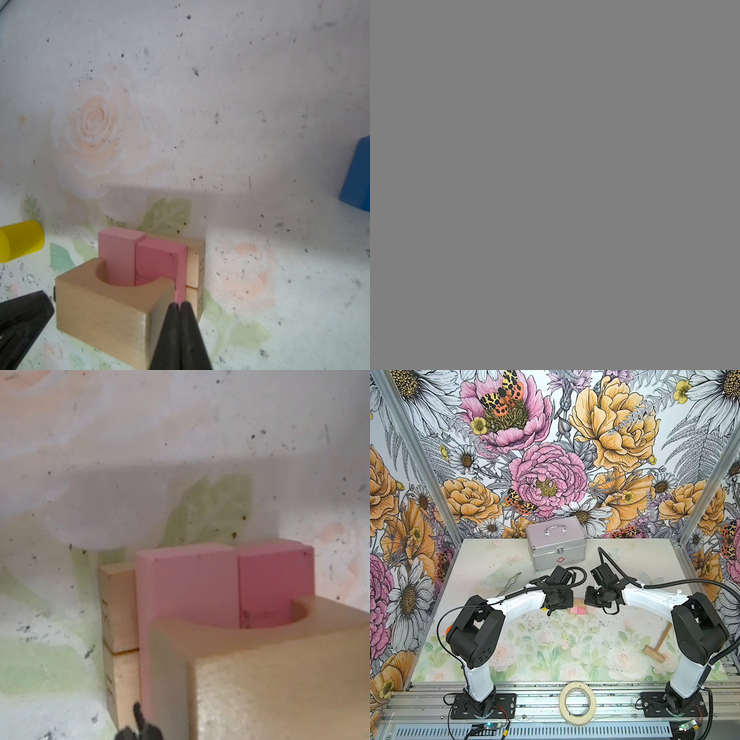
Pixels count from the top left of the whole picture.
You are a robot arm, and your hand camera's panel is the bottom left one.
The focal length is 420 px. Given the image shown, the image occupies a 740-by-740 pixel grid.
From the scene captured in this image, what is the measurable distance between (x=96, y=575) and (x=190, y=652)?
0.057 m

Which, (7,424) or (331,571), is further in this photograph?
(331,571)

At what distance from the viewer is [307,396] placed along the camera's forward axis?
0.171 m

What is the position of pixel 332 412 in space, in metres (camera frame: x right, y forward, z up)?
(0.060, 0.177, 0.056)

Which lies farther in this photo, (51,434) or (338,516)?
(338,516)

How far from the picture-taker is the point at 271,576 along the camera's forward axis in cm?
13.8

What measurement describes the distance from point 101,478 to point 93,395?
2.6 cm

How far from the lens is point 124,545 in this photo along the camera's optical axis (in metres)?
0.147

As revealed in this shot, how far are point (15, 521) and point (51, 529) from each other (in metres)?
0.012

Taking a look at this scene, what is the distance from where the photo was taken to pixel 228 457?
0.160 meters

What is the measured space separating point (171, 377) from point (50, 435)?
4.8 centimetres

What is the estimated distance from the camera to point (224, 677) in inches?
3.92

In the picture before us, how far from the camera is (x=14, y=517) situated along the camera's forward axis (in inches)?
5.14

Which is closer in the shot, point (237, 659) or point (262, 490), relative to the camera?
point (237, 659)

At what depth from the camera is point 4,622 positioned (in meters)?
0.134

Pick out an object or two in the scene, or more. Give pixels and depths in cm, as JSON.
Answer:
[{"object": "notched tan block", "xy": [288, 712], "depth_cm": 10.8}]

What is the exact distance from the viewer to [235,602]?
134 millimetres

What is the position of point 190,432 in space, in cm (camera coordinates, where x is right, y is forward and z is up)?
(0.1, 15.2, 4.3)
